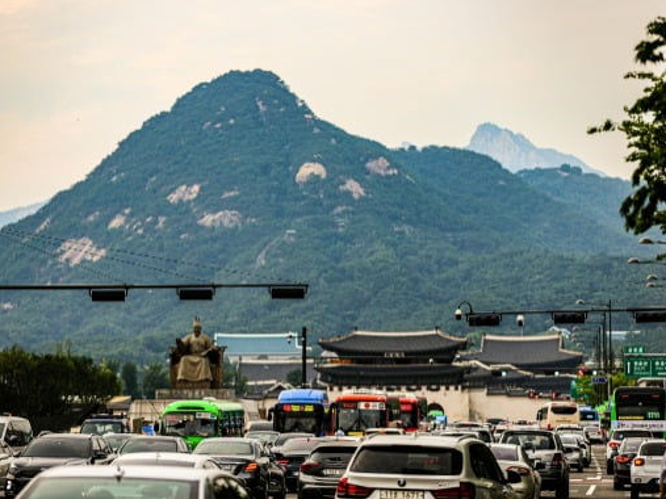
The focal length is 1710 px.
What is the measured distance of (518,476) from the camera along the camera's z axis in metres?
29.6

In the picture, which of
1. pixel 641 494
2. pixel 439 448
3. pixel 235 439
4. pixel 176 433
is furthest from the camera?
pixel 176 433

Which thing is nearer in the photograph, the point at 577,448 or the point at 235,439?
the point at 235,439

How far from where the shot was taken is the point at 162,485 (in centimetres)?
1327

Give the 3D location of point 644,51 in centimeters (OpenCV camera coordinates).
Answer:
(475, -302, 2618)

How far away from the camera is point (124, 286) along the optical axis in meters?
55.3

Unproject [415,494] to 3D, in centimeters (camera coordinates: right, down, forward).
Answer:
(100, 296, 2070)

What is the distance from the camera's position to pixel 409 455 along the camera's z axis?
21.2 m

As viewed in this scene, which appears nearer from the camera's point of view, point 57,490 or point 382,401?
point 57,490

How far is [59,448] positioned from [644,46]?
15.9 meters

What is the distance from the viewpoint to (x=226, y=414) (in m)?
63.4

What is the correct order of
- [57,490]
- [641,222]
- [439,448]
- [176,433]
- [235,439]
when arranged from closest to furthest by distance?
[57,490], [439,448], [641,222], [235,439], [176,433]

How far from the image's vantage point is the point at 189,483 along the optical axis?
13.3 meters

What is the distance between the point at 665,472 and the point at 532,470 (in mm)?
10390

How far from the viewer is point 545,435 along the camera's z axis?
43.1 m

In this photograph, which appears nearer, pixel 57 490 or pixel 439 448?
pixel 57 490

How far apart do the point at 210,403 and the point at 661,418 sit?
22.7 meters

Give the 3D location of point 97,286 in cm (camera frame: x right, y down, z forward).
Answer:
(-782, 124, 5690)

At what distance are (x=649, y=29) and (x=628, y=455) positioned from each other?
2291 cm

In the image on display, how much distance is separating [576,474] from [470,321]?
46.1 ft

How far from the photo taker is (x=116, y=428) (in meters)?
72.7

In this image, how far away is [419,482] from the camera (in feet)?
67.9

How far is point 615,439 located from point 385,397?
9557 mm
